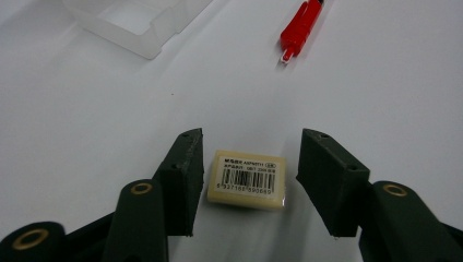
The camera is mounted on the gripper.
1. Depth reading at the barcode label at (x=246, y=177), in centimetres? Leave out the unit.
10.5
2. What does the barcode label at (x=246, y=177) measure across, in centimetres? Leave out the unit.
1.6
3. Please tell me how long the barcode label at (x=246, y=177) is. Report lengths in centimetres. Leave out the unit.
2.7
